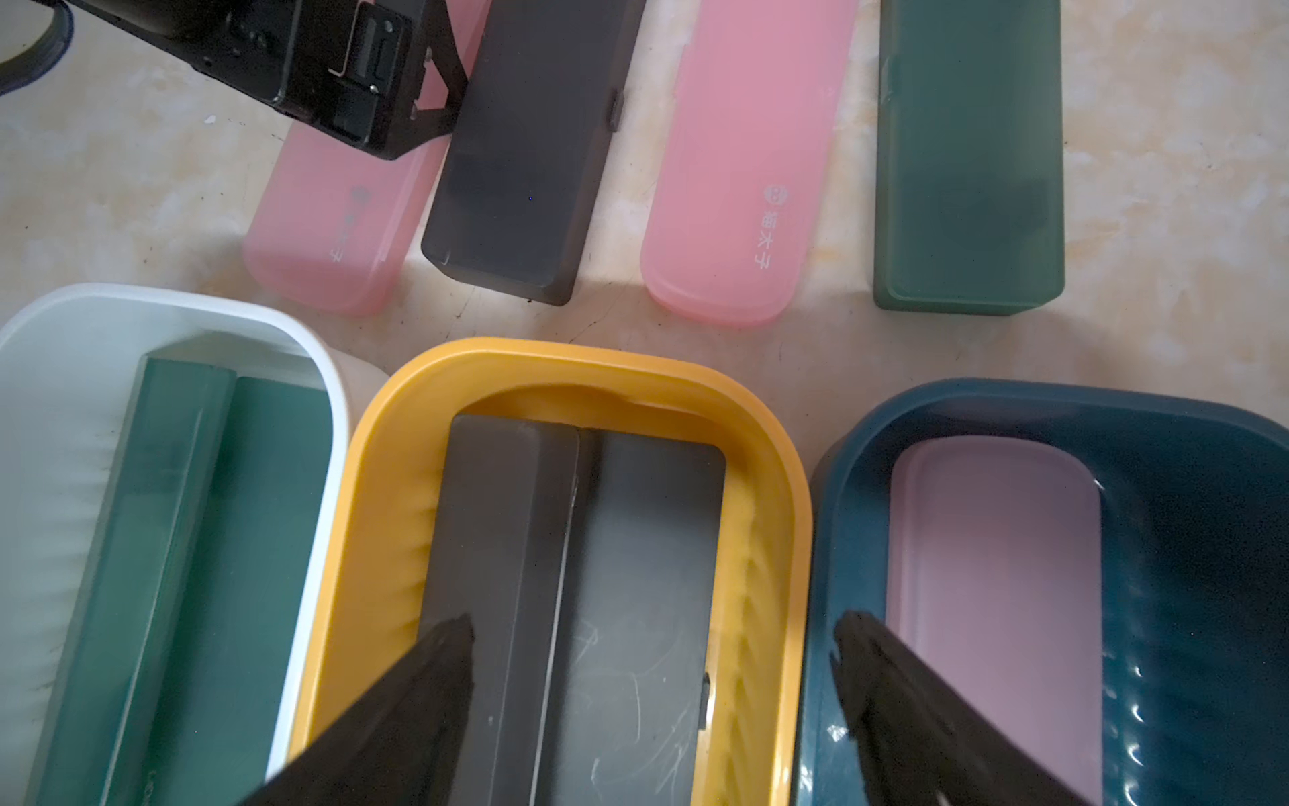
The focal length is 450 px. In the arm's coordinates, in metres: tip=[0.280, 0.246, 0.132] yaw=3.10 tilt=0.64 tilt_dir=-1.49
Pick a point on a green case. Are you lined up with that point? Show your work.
Green case: at (969, 239)
Where the gripper would land, going straight down: (681, 573)
Error right in the picture ≈ 0.129 m
Error up in the picture ≈ 0.134 m
Picture right, in the arm's axes = (cos(yaw), sin(yaw)) = (cos(3.10), sin(3.10)) = (-0.999, 0.042)
Picture up, in the arm's axes = (-sin(yaw), cos(yaw)) = (-0.042, -0.999)
Move = error right × picture right + error up × picture up = 0.129 × (-0.999, 0.042) + 0.134 × (-0.042, -0.999) = (-0.134, -0.128) m
Target = tip + move = (0.280, 0.246) + (-0.134, -0.128) = (0.146, 0.118) m
Length of the move = √((-0.134)² + (-0.128)²) = 0.185 m
Lined up (within 0.02 m)? 0.185 ≥ 0.02, so no
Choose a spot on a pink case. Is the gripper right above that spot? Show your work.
Pink case: at (762, 65)
Where the gripper would land, going straight down: (681, 573)
Error right in the picture ≈ 0.042 m
Error up in the picture ≈ 0.226 m
Picture right, in the arm's axes = (cos(yaw), sin(yaw)) = (cos(3.10), sin(3.10)) = (-0.999, 0.042)
Picture up, in the arm's axes = (-sin(yaw), cos(yaw)) = (-0.042, -0.999)
Move = error right × picture right + error up × picture up = 0.042 × (-0.999, 0.042) + 0.226 × (-0.042, -0.999) = (-0.051, -0.224) m
Target = tip + move = (0.280, 0.246) + (-0.051, -0.224) = (0.229, 0.022) m
Length of the move = √((-0.051)² + (-0.224)²) = 0.230 m
Lined up (within 0.02 m)? 0.230 ≥ 0.02, so no
